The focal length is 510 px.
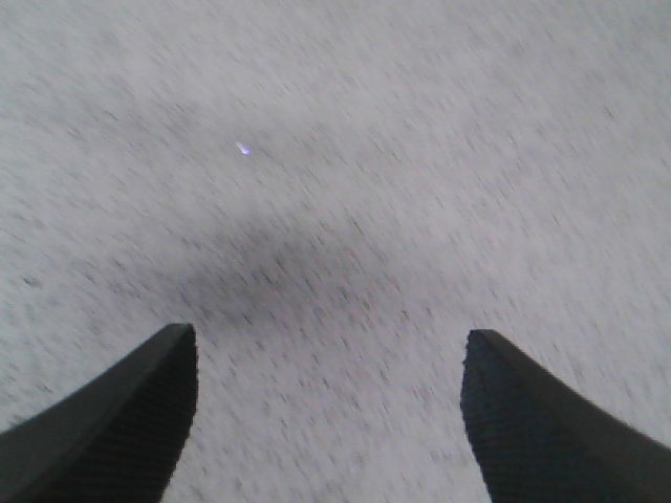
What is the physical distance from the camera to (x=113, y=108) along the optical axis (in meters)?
0.317

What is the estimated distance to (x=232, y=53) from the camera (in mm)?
340

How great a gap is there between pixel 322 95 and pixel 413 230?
4.21 inches

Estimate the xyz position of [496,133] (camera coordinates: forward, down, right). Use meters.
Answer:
(0.334, -0.068, 0.106)

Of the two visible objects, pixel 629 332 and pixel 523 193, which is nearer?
pixel 629 332

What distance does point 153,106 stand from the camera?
32.0 centimetres

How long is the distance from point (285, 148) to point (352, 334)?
0.121 meters

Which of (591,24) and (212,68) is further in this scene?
(591,24)

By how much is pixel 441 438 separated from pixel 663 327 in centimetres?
14.6

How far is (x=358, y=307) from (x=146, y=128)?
0.167 m

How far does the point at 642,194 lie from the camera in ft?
1.073

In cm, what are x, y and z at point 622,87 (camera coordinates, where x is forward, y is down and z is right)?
(35.6, -10.4, 19.8)

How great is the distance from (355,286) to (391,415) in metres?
0.070

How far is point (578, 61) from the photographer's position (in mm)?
362

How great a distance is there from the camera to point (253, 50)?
0.342 m

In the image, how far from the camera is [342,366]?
27.1 centimetres

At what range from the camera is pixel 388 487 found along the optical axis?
25.2 cm

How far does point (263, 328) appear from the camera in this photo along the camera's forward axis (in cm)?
27.5

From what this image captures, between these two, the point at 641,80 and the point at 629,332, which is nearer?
the point at 629,332

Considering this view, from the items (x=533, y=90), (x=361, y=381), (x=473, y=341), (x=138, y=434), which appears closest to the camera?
(x=138, y=434)

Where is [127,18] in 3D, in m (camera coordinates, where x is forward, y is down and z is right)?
(0.343, -0.146, -0.135)

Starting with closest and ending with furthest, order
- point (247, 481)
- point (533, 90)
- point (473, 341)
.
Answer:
point (473, 341) < point (247, 481) < point (533, 90)

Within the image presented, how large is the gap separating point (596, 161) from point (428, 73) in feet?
0.400
